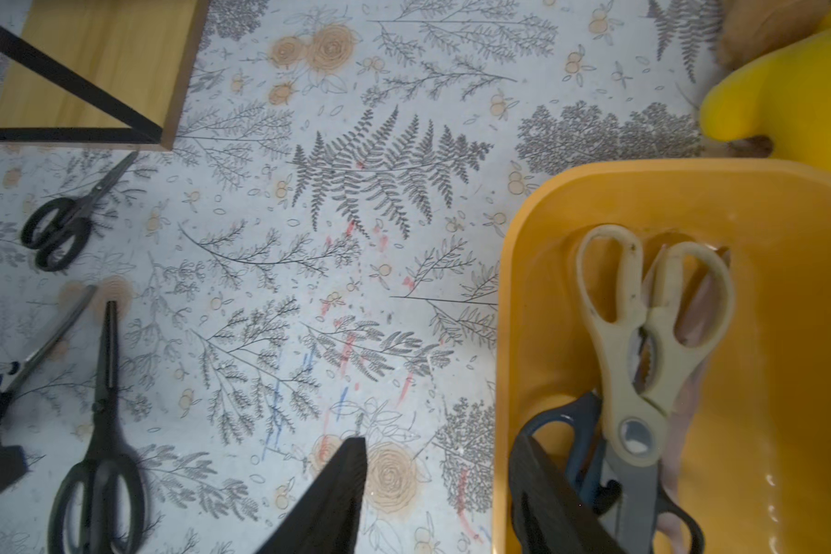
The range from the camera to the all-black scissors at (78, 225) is 26.1 cm.
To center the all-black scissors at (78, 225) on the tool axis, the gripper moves 30.6 cm to the left and 0.7 cm up.
